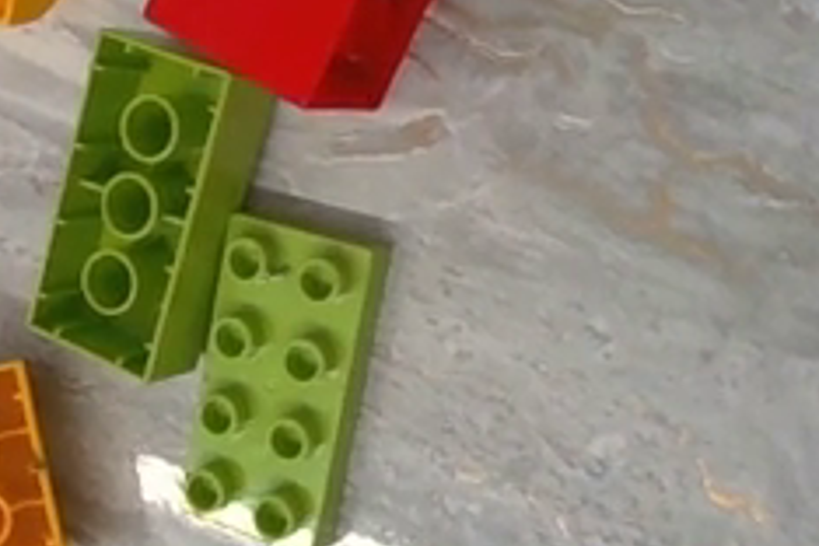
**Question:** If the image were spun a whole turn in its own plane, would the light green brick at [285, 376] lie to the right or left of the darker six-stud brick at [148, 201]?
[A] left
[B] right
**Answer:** [B]

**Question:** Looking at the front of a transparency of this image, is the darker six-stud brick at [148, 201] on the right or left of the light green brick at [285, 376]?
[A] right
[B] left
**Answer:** [B]

